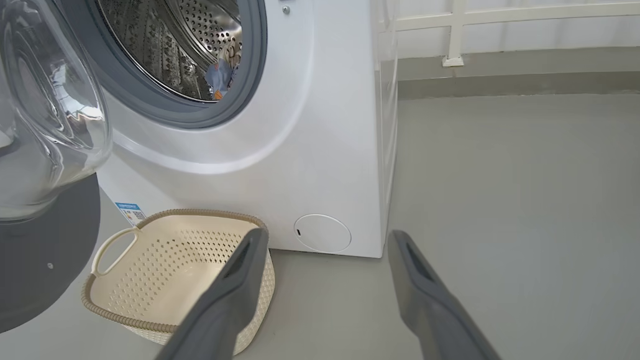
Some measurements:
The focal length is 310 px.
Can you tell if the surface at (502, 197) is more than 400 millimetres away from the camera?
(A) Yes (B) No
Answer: (A) Yes
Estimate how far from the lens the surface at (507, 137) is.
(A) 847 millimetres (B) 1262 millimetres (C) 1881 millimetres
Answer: (A) 847 millimetres
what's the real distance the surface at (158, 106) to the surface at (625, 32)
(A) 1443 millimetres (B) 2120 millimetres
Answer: (A) 1443 millimetres
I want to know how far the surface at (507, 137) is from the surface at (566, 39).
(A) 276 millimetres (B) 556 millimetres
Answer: (B) 556 millimetres
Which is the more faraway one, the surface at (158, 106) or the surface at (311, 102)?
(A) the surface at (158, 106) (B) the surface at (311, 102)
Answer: (A) the surface at (158, 106)
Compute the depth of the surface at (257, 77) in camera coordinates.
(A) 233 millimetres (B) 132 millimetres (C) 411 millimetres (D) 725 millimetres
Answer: (C) 411 millimetres
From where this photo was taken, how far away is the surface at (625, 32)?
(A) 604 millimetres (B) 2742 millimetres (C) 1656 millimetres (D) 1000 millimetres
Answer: (D) 1000 millimetres
